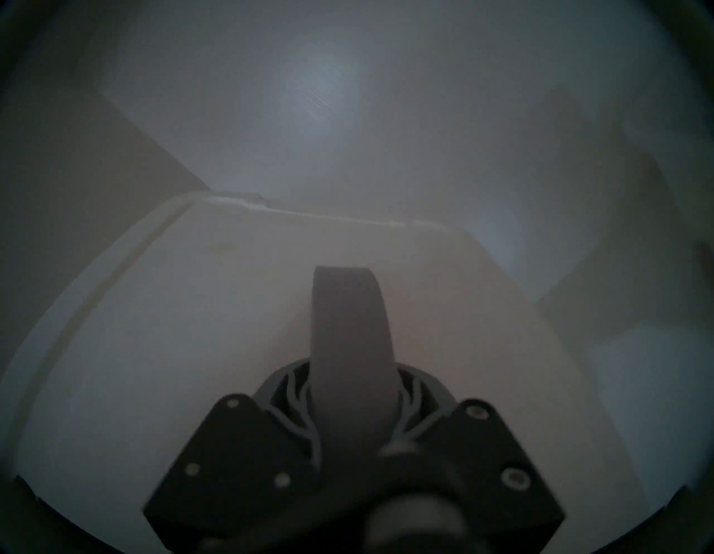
[request] Tell me how far into the scene the spot at pixel <345, 181> sits, measured from the camera.
[reply] 0.39 m
[request] Tell me how far into the scene the spot at pixel <415, 202> sits, measured from the camera.
[reply] 0.40 m
[request] Tell me how far into the scene the spot at pixel <192, 43> sits, measured from the camera.
[reply] 0.31 m
[request] Tell me how far into the scene the spot at pixel <325, 423> sits, measured from the camera.
[reply] 0.09 m
[request] Tell me how far into the scene the spot at pixel <178, 164> sits, measured from the camera.
[reply] 0.37 m
[request] Tell me how far into the scene the spot at pixel <341, 191> sits, measured from the camera.
[reply] 0.39 m
